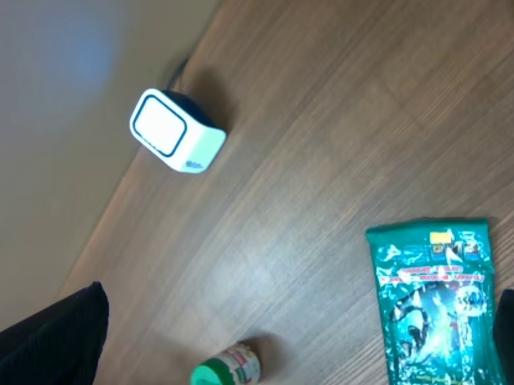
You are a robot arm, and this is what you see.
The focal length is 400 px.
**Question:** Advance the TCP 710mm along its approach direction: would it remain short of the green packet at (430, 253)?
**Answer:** Nope

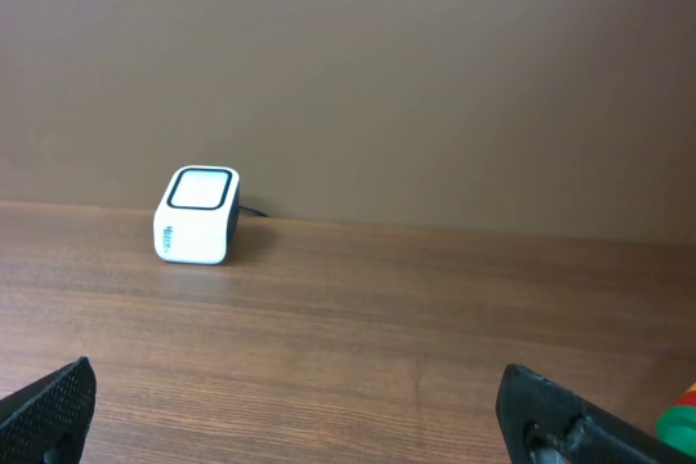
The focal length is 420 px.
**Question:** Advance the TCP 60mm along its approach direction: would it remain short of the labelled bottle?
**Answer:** Yep

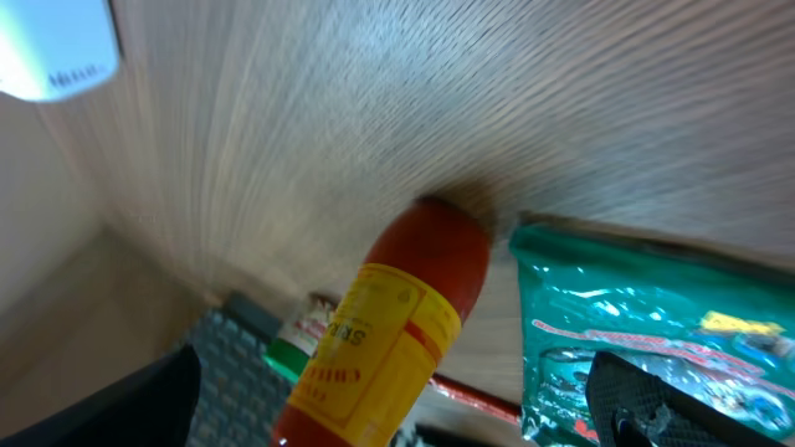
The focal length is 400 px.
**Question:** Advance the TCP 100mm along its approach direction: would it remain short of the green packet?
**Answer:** Nope

